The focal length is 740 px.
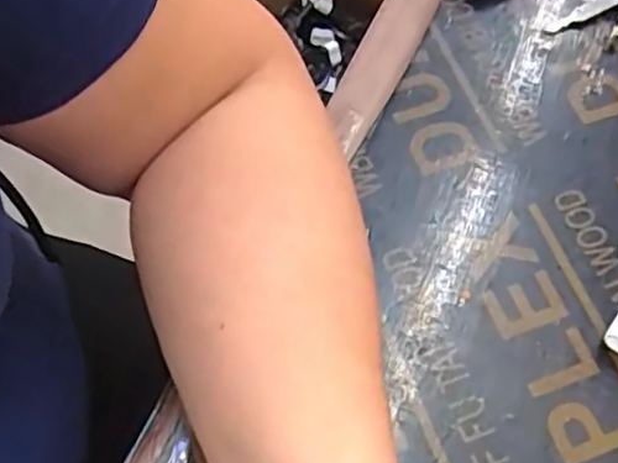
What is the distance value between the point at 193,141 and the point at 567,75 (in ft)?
0.752

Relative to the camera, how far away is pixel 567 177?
0.393m

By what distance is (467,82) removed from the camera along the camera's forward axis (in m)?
0.419

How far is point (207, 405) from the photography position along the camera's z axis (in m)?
0.289

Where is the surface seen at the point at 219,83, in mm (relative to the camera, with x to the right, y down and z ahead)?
(-38, -64, 318)

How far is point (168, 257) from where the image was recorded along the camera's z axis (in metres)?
0.308

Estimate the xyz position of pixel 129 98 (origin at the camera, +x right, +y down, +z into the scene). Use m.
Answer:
(-0.073, -0.055, 0.304)

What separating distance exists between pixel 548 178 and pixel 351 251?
139 millimetres

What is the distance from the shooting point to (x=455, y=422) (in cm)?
33.9

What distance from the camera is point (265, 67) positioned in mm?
329

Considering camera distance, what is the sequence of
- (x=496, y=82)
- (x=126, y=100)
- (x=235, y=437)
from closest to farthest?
1. (x=235, y=437)
2. (x=126, y=100)
3. (x=496, y=82)

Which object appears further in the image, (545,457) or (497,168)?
(497,168)

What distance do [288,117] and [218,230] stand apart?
0.063m

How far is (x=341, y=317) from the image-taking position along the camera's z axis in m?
0.292

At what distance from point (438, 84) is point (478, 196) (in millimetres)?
75

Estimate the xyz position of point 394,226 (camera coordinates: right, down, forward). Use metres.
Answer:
(0.044, -0.003, 0.380)

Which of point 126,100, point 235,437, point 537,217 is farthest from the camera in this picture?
point 537,217

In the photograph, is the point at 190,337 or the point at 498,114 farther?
the point at 498,114

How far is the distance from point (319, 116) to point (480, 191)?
0.100 meters

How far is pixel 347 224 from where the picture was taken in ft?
1.048

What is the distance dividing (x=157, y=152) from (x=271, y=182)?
0.055m

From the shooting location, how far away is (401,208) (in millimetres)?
383

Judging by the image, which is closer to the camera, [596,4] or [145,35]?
[145,35]
